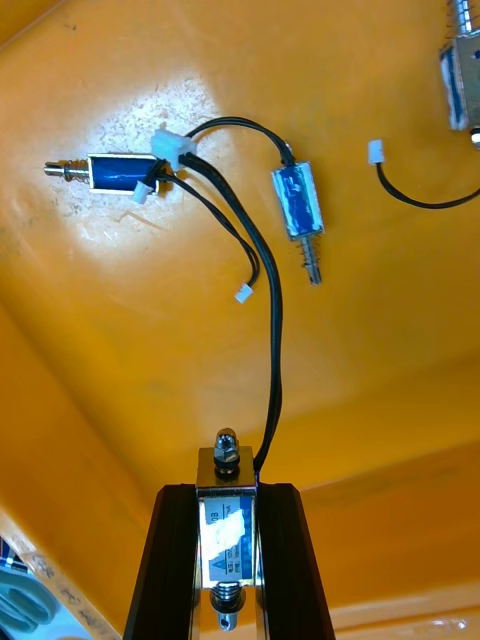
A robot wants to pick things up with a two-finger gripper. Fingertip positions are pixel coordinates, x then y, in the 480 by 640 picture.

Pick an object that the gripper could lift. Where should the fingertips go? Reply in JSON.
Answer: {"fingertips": [[105, 217], [291, 116]]}

